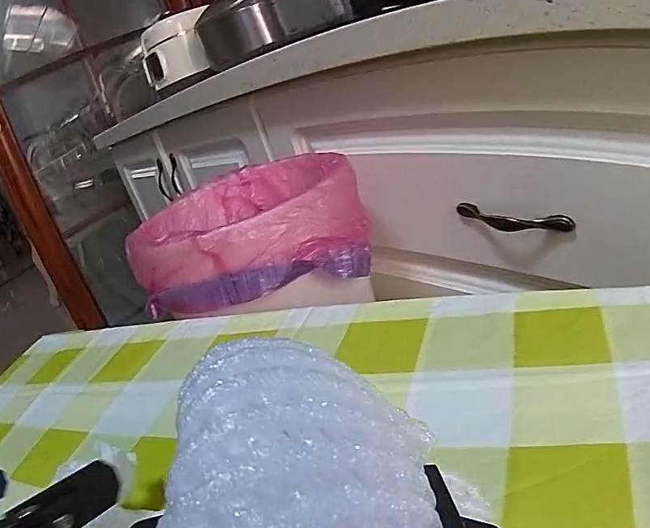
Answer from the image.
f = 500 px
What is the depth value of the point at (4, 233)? About 236.1cm
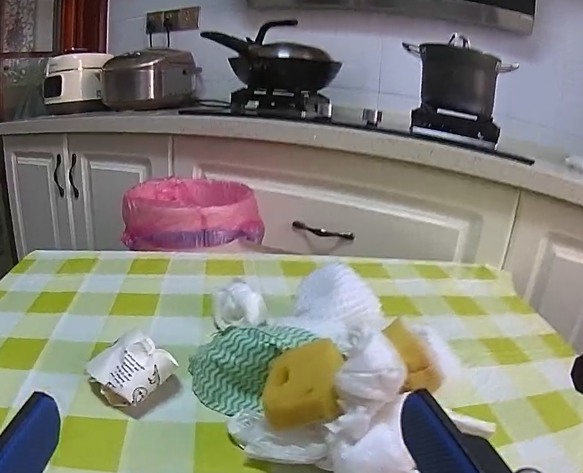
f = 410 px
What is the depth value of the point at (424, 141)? About 71.0cm
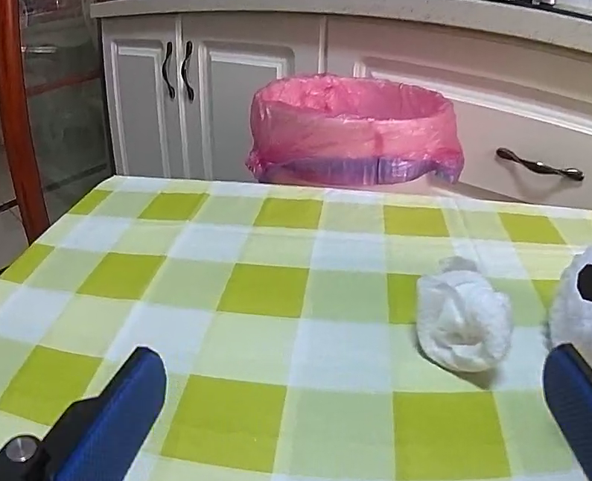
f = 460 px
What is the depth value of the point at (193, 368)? About 25.5cm
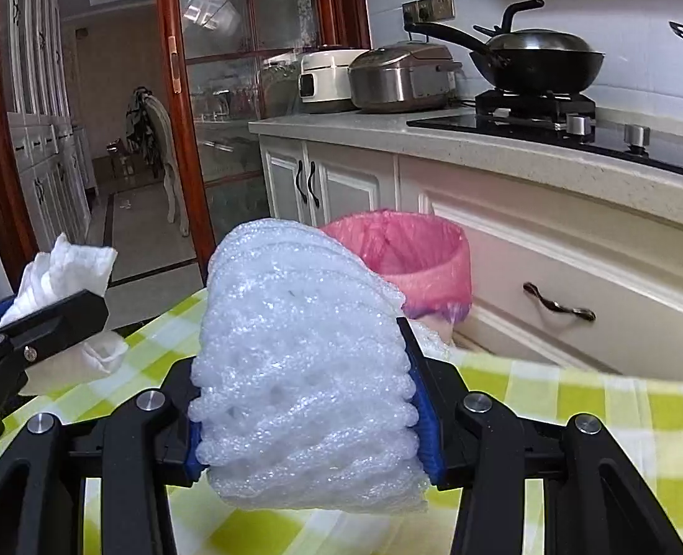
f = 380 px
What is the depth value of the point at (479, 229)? About 59.4cm
